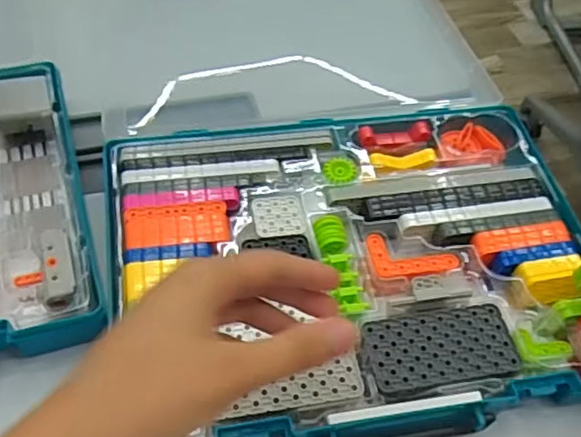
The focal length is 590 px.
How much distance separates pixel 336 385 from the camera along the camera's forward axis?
0.38 m

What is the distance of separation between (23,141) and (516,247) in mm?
417

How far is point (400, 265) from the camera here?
0.44 meters

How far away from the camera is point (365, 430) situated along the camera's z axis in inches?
14.48

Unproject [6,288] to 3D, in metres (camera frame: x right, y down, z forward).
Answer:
(-0.197, 0.048, 0.403)

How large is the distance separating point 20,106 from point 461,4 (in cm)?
159.7

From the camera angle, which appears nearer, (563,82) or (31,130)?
(31,130)

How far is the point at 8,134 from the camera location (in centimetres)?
49.7

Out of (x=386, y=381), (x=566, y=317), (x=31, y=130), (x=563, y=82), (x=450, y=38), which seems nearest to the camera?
(x=386, y=381)

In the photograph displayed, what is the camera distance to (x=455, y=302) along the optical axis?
0.43 meters

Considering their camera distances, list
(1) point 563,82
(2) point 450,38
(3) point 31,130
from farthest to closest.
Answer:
1. (1) point 563,82
2. (2) point 450,38
3. (3) point 31,130

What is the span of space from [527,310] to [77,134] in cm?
41.1

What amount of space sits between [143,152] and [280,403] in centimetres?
23.3

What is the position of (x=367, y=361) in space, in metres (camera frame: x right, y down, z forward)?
(0.050, 0.093, 0.386)

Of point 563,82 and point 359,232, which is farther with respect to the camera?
point 563,82

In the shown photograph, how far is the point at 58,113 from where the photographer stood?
491 millimetres

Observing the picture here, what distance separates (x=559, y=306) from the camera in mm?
424

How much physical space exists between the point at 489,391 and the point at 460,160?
21.0 centimetres

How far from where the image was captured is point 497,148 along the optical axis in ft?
1.71

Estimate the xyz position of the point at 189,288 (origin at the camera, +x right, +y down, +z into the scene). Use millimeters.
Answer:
(-41, 28, 239)

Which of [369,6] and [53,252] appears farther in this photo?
[369,6]

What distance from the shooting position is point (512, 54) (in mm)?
1659

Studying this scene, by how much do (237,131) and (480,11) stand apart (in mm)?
1486
